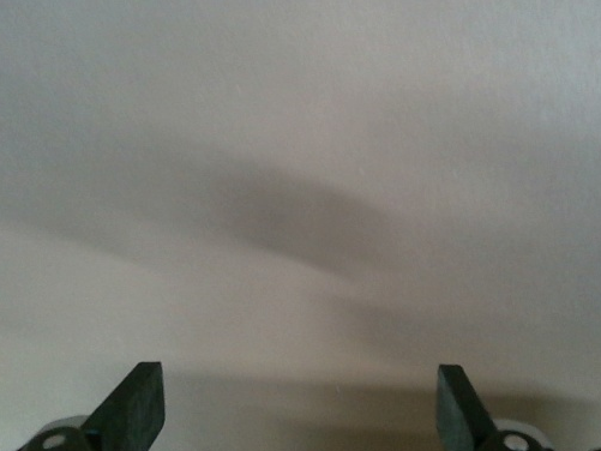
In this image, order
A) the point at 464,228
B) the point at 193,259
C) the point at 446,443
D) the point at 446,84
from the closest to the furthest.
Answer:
the point at 446,443 → the point at 446,84 → the point at 464,228 → the point at 193,259

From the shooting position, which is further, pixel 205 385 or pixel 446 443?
pixel 205 385

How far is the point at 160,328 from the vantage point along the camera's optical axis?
10.17 inches

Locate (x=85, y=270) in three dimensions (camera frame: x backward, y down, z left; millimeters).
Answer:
(-250, 23, 112)

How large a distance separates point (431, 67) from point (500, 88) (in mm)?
29

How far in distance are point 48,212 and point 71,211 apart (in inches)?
0.50

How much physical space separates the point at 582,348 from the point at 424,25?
17.3 cm

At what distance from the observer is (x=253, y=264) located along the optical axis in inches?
9.13

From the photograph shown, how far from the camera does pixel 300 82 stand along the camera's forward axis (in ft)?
0.628

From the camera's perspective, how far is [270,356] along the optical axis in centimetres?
25.5

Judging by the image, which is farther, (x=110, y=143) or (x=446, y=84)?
(x=110, y=143)

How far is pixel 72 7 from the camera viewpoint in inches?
7.64

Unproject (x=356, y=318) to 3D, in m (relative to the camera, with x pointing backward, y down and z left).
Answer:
(-0.235, 0.047, -0.029)

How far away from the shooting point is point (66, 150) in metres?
0.222

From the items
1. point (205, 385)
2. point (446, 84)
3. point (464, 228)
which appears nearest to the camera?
point (446, 84)

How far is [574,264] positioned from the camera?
20.5cm

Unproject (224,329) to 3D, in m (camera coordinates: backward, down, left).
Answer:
(-0.251, 0.055, 0.040)

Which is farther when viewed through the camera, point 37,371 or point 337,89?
point 37,371

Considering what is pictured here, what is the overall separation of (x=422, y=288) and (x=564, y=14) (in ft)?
0.425

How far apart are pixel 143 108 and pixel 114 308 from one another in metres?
0.113

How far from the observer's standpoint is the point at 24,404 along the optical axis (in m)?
0.302

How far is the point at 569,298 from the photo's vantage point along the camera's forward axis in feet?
0.695

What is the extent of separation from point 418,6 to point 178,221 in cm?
14.3
